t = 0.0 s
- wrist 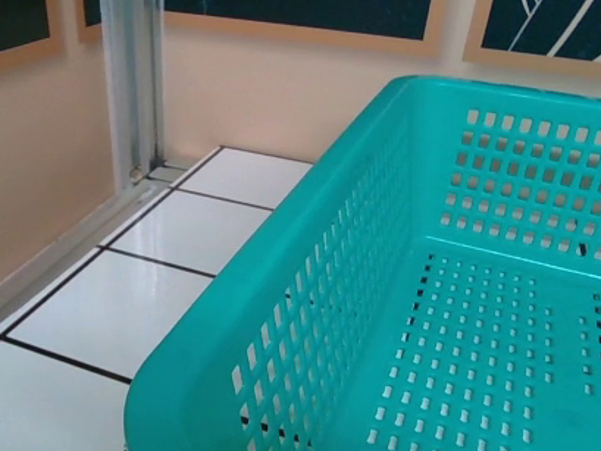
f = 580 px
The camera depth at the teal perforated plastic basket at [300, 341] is twenty-one centimetres.
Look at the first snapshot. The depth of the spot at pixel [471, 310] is thirty-four centimetres.
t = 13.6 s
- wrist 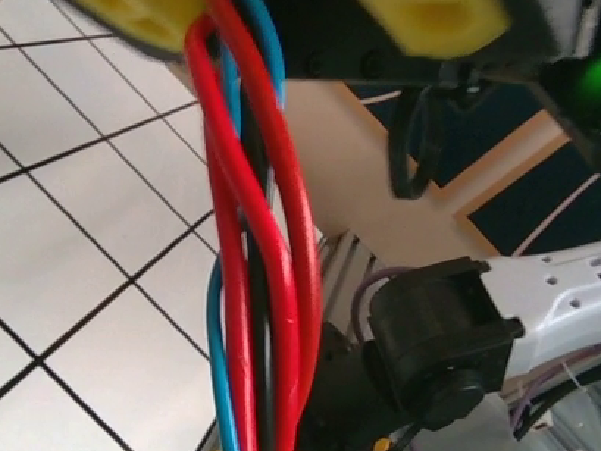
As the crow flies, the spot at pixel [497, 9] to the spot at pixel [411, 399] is thirty centimetres.
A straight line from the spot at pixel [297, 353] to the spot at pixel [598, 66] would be nineteen centimetres long.
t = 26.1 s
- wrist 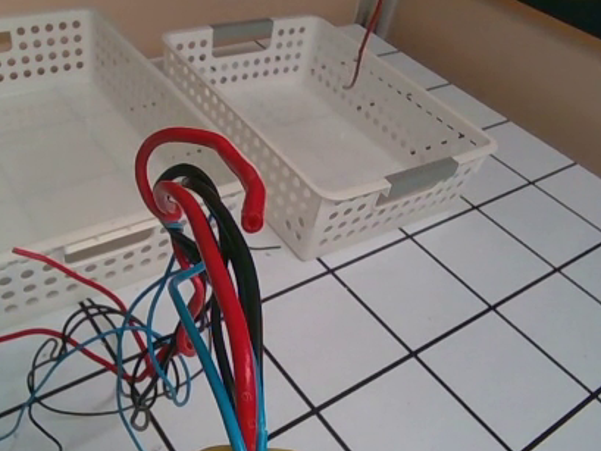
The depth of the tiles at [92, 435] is thirty-five centimetres.
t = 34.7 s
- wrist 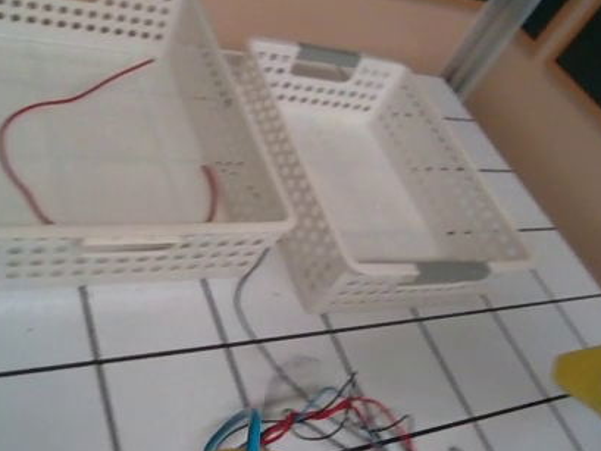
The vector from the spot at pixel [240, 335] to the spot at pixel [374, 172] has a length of twenty-nine centimetres.
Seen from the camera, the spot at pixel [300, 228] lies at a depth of fifty centimetres.
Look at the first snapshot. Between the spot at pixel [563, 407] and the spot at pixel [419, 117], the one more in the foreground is the spot at pixel [563, 407].
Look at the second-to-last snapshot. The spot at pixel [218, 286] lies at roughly nine centimetres from the camera.
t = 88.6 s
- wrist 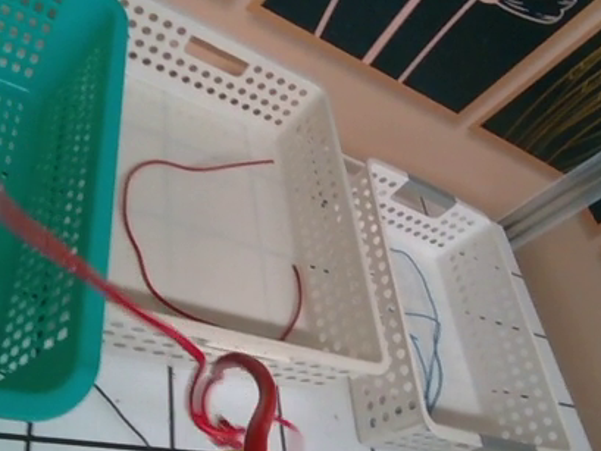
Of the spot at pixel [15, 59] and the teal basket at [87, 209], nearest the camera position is the teal basket at [87, 209].
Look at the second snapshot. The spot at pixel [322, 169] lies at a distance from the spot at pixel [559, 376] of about thirty-seven centimetres.
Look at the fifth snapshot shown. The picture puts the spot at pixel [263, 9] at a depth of sixty centimetres.
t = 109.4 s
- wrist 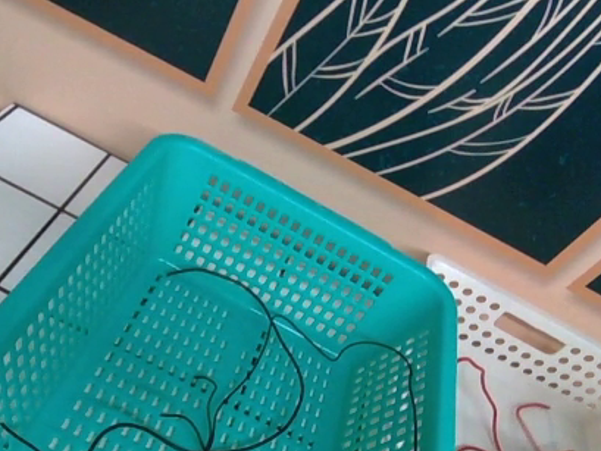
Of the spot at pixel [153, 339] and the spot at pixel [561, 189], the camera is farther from the spot at pixel [561, 189].
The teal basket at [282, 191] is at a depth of forty-five centimetres.
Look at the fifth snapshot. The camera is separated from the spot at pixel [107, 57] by forty-two centimetres.
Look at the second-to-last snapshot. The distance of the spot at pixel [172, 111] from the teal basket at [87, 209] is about twenty-eight centimetres.
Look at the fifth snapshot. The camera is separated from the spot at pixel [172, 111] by fifty-nine centimetres.
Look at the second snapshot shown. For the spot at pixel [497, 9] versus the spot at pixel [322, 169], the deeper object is the spot at pixel [322, 169].
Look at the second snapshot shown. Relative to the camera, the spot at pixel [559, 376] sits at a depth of seventy centimetres.
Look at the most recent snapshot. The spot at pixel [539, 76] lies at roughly forty-six centimetres from the camera.
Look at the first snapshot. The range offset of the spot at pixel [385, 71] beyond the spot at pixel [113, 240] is ten centimetres.
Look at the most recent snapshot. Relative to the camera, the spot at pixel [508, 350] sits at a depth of fifty-seven centimetres.
